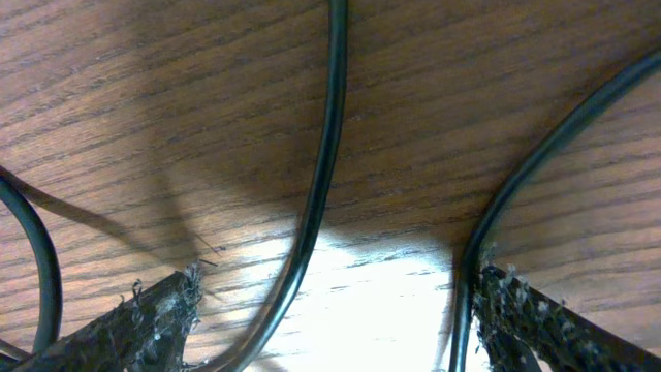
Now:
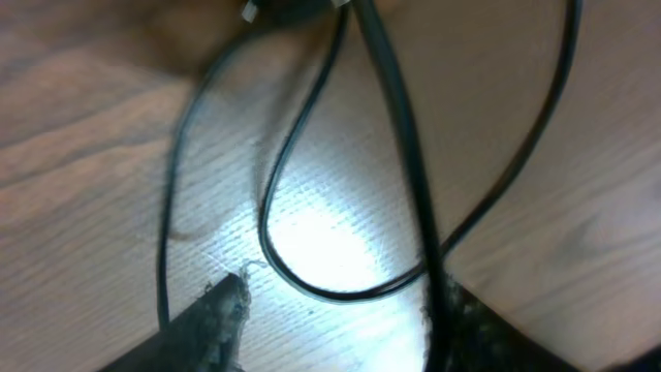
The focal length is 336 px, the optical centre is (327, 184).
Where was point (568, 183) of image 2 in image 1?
out of view
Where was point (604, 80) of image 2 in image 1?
out of view
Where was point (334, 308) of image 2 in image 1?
out of view
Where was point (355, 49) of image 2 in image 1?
out of view
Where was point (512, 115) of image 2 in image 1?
out of view
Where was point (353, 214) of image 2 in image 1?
out of view
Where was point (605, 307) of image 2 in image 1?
out of view
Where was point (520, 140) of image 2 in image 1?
out of view
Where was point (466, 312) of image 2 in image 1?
on the gripper
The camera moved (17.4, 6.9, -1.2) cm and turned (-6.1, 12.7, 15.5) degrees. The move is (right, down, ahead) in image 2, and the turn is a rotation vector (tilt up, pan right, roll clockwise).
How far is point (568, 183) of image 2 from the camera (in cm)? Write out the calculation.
Same point in image 1: out of view, so can't triangulate
Depth ≈ 21.3 cm
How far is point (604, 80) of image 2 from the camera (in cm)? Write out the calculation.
Same point in image 1: out of view, so can't triangulate
Depth ≈ 18.9 cm
